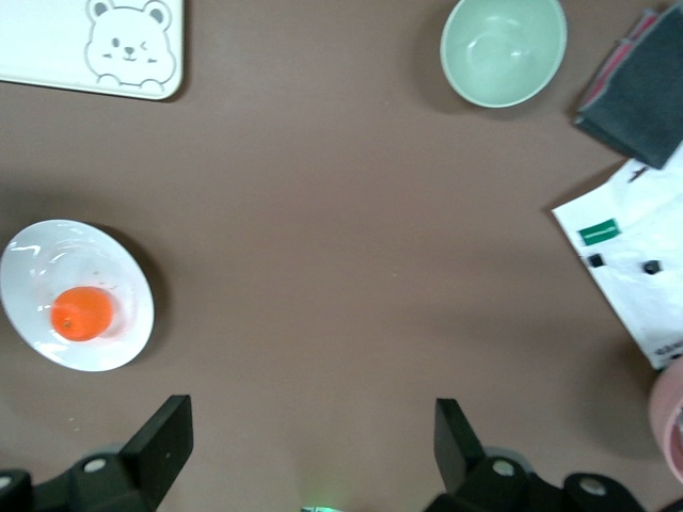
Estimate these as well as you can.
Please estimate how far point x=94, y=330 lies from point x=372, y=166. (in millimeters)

429 mm

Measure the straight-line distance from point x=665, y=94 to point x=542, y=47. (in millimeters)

143 mm

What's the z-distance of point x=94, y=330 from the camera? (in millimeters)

553 mm

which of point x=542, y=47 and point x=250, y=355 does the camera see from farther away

point x=250, y=355

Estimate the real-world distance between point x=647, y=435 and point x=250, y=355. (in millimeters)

566 mm

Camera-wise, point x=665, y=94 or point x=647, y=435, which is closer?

point x=665, y=94

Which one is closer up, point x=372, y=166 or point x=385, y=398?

point x=372, y=166

